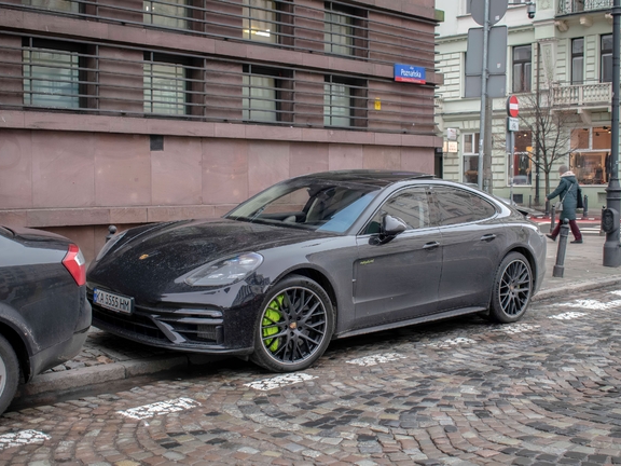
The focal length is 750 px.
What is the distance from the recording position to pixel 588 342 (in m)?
7.00

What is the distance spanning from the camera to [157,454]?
401 centimetres

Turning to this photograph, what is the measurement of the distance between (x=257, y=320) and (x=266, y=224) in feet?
4.80

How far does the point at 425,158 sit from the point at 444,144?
71.3 feet

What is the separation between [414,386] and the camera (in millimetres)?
5415

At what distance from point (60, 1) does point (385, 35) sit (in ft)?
24.5

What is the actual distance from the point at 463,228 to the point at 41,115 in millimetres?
6968

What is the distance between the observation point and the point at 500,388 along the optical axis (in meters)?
5.34

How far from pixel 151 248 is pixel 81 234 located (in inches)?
244

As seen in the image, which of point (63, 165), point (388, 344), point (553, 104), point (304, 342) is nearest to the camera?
point (304, 342)

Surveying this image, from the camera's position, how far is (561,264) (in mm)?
11433

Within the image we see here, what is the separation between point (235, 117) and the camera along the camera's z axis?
14.2 meters

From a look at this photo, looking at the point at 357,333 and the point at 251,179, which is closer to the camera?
the point at 357,333

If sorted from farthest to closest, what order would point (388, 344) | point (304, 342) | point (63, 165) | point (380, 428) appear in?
point (63, 165)
point (388, 344)
point (304, 342)
point (380, 428)

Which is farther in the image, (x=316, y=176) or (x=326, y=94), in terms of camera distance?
(x=326, y=94)

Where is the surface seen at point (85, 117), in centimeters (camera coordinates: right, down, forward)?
(-350, -180, 1174)

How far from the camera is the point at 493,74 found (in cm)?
1039

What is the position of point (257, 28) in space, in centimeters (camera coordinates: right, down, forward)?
(-105, -401, 1476)

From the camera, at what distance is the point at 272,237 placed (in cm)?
604

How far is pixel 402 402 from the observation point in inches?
197

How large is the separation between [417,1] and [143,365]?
14007 millimetres

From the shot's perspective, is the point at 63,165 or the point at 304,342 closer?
the point at 304,342

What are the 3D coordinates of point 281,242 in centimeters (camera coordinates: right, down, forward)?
(-22, 7, 591)
